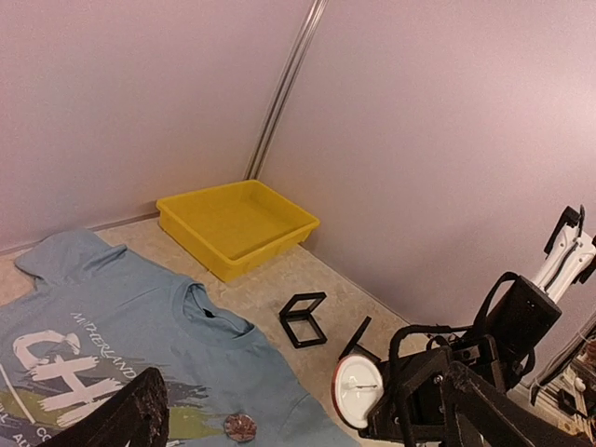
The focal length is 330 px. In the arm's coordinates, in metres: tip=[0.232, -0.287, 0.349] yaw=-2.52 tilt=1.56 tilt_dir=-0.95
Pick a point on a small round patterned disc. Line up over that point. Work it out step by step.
Small round patterned disc: pixel (240, 427)
Spot straight below the gripper: below the image
Gap right in the image ≈ 0.046 m
Gap up in the image ≈ 0.155 m
Image right, in the arm's axes = (cos(yaw), sin(yaw)) = (cos(-2.52), sin(-2.52)) = (-0.813, -0.582)
Image up, in the arm's axes = (-sin(yaw), cos(yaw)) = (0.582, -0.813)
Move = gap right * image right + gap up * image up = 0.046 * (-0.813, -0.582) + 0.155 * (0.582, -0.813) = (0.053, -0.153) m
New position = tip + move = (0.232, -0.287) + (0.053, -0.153) = (0.285, -0.440) m
Length of the move = sqrt(0.053^2 + (-0.153)^2) = 0.162 m
Lined up before moving (within 0.02 m)? 0.162 >= 0.02, so no
